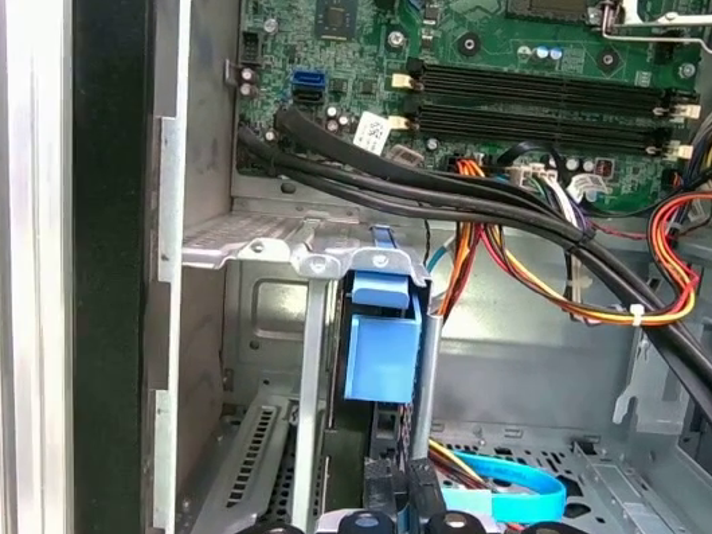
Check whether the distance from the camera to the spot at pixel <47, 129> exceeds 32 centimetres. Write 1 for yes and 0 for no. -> 0
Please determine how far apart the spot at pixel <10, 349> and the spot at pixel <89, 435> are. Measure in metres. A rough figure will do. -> 0.03 metres
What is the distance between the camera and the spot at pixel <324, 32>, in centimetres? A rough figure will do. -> 27 centimetres
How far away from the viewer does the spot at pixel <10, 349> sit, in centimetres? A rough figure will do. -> 15 centimetres
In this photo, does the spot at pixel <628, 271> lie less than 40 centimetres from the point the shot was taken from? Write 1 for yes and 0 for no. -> 1
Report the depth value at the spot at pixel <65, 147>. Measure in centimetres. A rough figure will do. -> 14 centimetres
